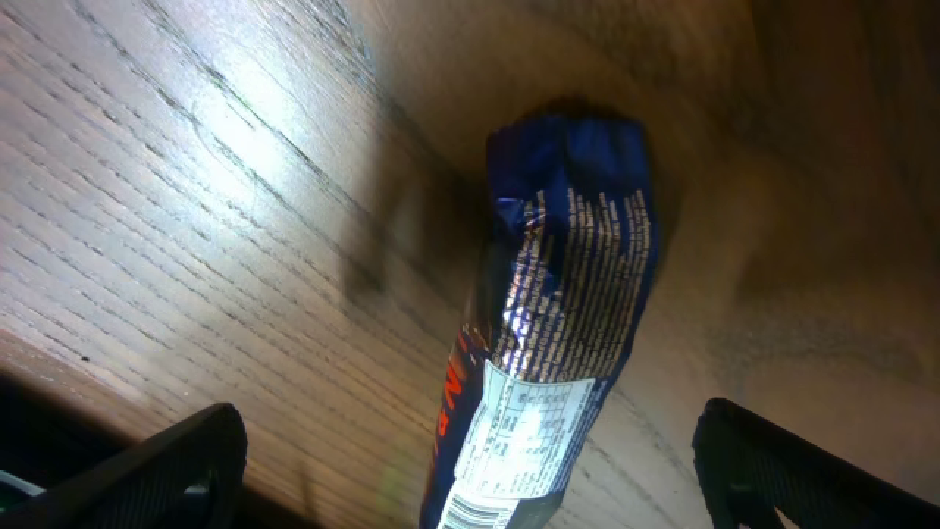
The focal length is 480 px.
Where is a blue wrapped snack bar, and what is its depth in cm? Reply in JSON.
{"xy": [566, 294], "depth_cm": 8.6}
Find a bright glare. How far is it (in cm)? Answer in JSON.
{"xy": [251, 74], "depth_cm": 9.3}
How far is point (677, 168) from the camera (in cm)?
10.1
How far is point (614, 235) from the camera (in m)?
0.086
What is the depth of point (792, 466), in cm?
6.8
